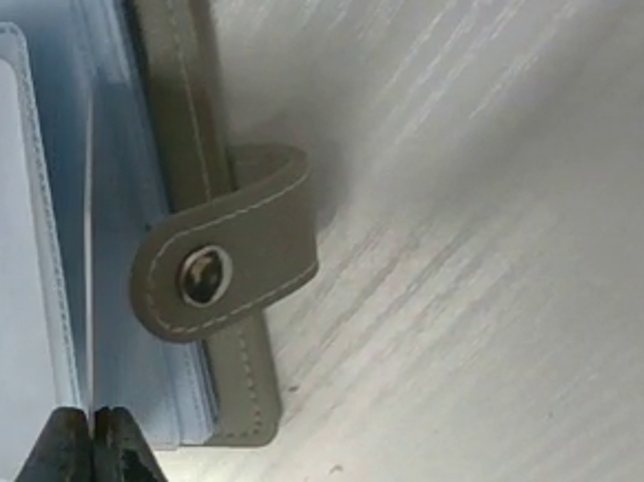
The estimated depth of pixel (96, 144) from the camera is 6 in.
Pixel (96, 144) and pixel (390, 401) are 3 in apart.
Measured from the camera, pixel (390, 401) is 8 in away.
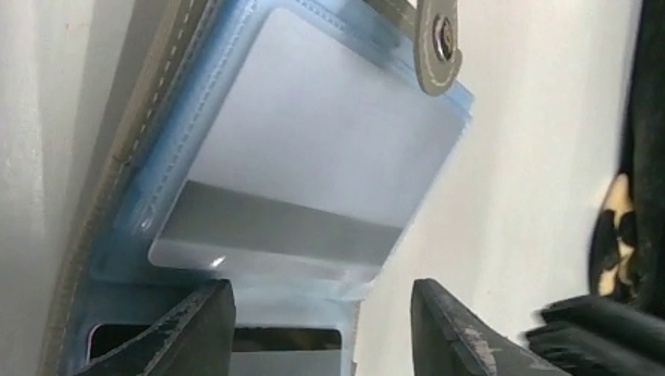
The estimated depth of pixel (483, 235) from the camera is 11 in.
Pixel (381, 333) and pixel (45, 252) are 5 in apart.
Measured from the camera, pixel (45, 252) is 5 in away.
